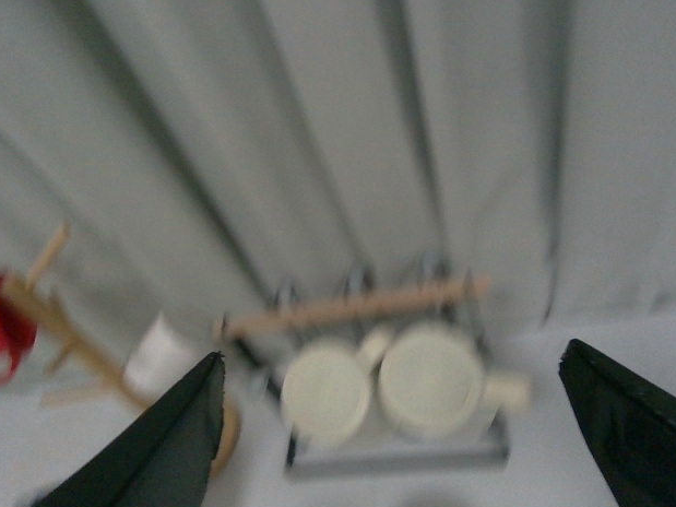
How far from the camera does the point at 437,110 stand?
0.986ft

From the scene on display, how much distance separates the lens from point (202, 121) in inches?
12.65

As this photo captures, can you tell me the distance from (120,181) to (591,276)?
0.461m

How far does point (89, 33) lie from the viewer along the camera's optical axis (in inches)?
11.67

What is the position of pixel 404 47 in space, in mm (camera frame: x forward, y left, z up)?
(277, -43, 131)

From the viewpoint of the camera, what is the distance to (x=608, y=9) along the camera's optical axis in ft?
0.811

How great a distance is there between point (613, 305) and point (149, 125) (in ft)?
1.505

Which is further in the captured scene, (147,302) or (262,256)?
(147,302)

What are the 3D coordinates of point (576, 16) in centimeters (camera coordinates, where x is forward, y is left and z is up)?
(25.6, -14.1, 14.0)

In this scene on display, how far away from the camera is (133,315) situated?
0.484 metres

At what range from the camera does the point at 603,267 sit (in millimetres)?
431

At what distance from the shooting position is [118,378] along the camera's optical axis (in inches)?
14.97

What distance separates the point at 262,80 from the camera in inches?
11.80

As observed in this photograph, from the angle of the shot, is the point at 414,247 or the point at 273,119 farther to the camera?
the point at 414,247

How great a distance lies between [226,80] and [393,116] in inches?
4.65

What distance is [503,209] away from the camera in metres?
0.371

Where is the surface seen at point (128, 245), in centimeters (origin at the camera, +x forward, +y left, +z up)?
(41.6, 20.1, 0.8)

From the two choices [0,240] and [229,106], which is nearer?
[229,106]

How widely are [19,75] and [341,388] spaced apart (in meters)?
0.311

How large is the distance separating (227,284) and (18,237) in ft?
0.662

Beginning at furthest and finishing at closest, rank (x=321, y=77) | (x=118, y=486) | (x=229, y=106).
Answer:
(x=229, y=106) → (x=321, y=77) → (x=118, y=486)

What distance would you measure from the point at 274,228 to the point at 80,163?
167 mm

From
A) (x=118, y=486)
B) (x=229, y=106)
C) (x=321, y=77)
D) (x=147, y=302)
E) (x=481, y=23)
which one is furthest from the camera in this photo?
(x=147, y=302)
